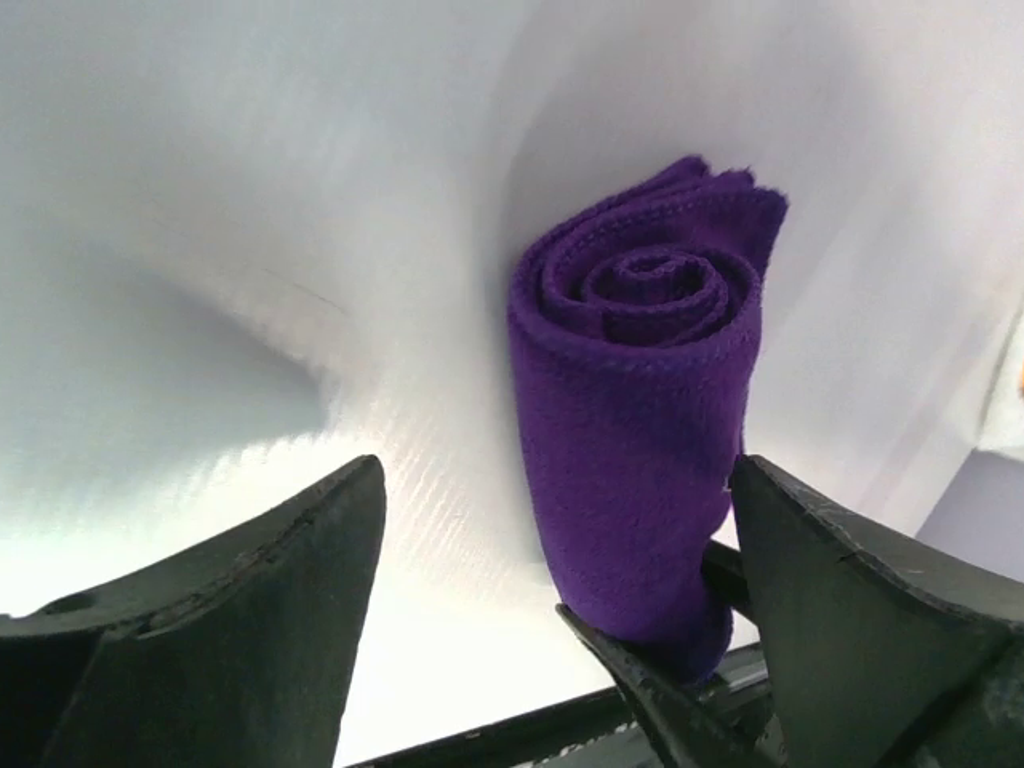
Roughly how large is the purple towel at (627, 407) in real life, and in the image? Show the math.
Actual span ≈ 13.0 cm
Opposite edges: (598, 627), (658, 175)
Span in pixels = √((658 - 598)² + (627 - 175)²) = 456 px
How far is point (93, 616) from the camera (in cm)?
6.6
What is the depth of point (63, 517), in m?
0.124
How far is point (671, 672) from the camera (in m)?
0.215
